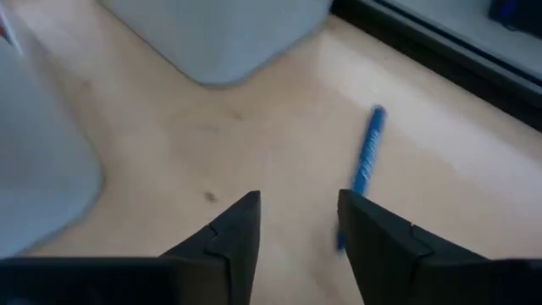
How far is the blue pen at pixel (366, 152) from the tool's pointing line, up or down, in the wrist camera image? Answer: 0.2 centimetres up.
how far in front of the tool tip is the blue pen at pixel (366, 152), along the approach Answer: Looks like 4.9 centimetres.
Sideways distance, fingertips to the blue pen at pixel (366, 152)? Answer: About 4.2 centimetres right.
